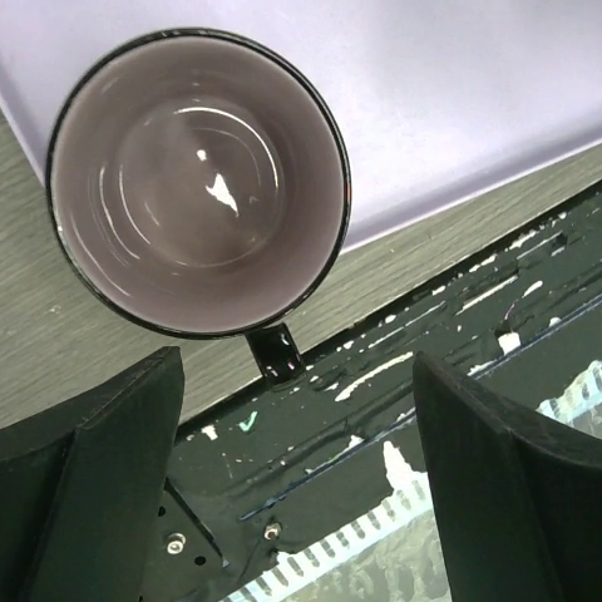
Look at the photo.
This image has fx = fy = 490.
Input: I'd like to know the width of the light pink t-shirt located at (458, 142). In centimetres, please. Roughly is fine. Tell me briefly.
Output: I'd need a view that shows the light pink t-shirt, and this one doesn't.
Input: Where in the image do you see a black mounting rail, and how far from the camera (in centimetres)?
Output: (467, 353), 28 cm
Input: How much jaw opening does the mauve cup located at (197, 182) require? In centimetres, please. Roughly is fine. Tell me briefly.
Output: Just about 9 cm.
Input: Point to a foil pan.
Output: There isn't a foil pan in this view.
